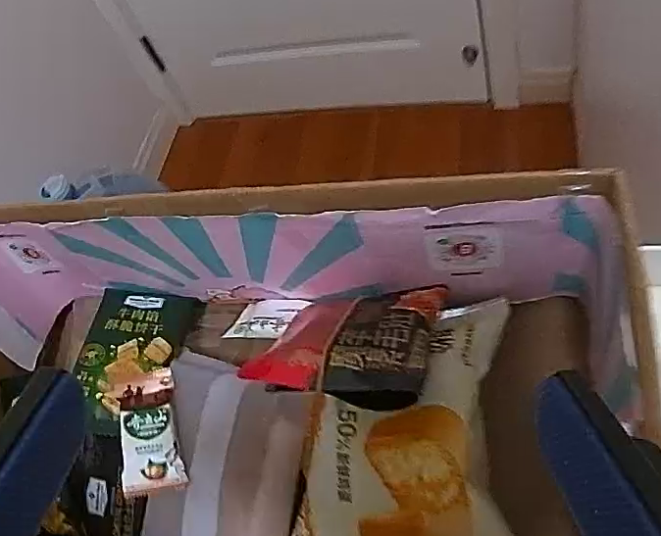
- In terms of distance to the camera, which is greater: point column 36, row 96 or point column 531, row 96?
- point column 531, row 96
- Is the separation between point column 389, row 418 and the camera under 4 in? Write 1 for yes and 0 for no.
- 0
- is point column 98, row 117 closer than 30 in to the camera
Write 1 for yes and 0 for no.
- 0
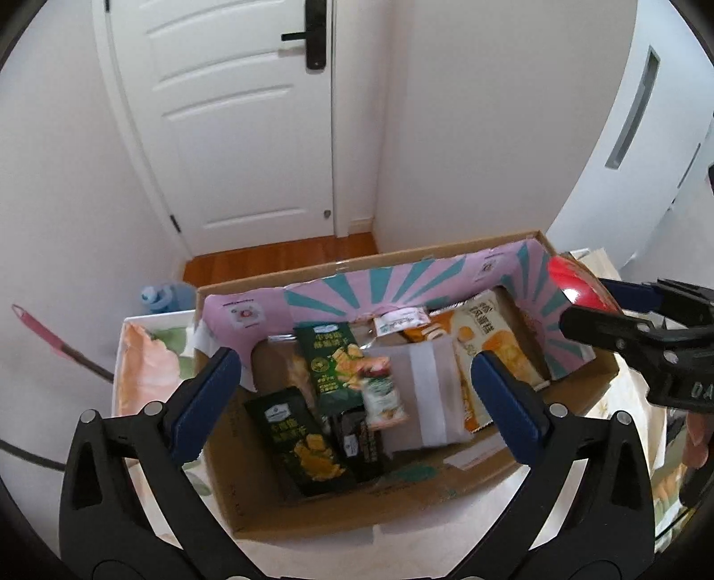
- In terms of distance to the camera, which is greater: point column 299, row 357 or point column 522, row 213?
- point column 522, row 213
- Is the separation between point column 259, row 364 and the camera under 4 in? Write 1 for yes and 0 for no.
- 0
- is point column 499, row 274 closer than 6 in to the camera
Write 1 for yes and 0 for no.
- 0
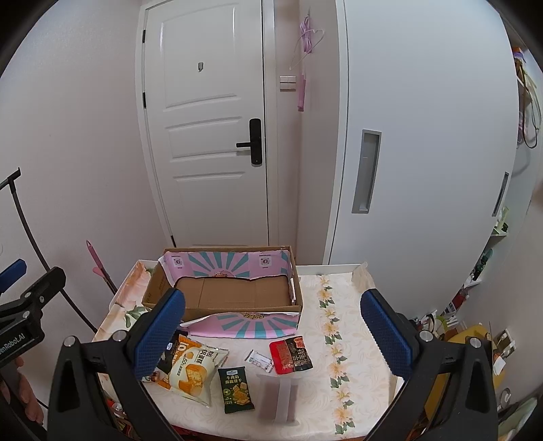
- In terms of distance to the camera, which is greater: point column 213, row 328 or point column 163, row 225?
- point column 163, row 225
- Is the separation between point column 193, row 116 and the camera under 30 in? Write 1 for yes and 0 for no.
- 0
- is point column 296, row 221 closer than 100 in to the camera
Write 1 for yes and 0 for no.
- 1
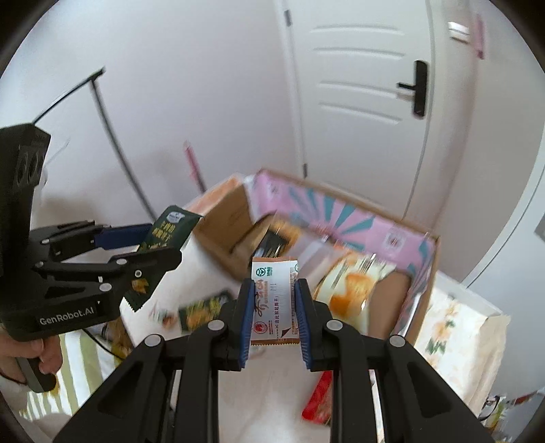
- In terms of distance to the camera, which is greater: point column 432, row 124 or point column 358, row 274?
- point column 432, row 124
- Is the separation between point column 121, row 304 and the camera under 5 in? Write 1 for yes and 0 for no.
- 0
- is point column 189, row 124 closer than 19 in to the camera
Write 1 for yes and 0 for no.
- 0
